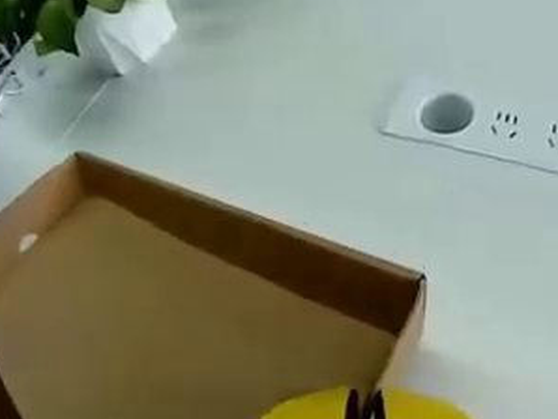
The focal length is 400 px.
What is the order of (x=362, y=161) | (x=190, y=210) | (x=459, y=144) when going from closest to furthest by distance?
(x=190, y=210), (x=459, y=144), (x=362, y=161)

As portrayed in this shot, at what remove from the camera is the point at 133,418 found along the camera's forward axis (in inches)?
6.34

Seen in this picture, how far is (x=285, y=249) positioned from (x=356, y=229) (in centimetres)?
8.2

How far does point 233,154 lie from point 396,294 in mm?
216

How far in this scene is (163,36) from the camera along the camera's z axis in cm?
52.4

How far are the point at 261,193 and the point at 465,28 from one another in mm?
240

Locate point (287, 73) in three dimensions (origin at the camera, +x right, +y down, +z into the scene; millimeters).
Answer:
(5, -129, 363)

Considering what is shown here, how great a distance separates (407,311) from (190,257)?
0.425 feet

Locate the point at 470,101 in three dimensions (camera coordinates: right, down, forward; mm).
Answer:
(140, -83, 262)

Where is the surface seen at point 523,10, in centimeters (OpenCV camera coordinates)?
(22.8, -20.2, 29.7)

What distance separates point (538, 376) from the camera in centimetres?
15.5

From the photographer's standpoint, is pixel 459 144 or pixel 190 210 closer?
pixel 190 210

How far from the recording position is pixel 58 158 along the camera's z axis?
1.592 ft

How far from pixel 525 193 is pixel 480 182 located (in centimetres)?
3.0

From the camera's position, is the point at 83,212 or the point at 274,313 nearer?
the point at 274,313

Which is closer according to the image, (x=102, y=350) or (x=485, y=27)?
(x=102, y=350)

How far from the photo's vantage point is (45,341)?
0.20m

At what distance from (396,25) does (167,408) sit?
36.9 cm

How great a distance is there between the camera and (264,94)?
359 mm

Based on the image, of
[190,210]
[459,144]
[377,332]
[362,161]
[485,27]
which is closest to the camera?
[377,332]

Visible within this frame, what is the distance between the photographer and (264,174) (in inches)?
11.94

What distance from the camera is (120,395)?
0.562ft

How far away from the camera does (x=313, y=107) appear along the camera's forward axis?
322mm
